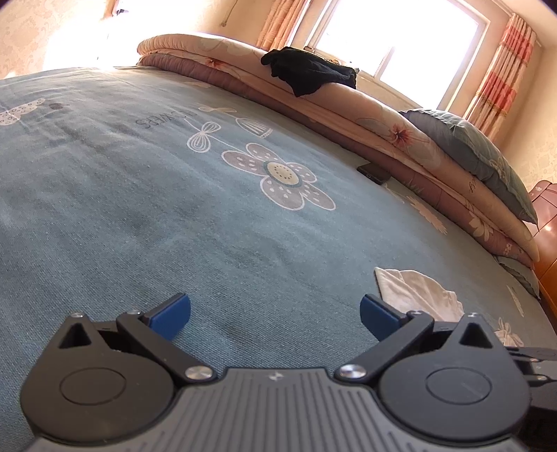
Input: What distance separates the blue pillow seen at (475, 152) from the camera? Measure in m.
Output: Approximately 0.64 m.
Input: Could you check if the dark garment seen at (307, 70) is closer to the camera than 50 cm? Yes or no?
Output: no
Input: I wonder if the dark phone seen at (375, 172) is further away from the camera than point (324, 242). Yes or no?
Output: yes
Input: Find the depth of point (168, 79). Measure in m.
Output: 0.66 m.
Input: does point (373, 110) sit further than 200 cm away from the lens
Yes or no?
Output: no
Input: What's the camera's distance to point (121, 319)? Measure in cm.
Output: Approximately 8 cm.
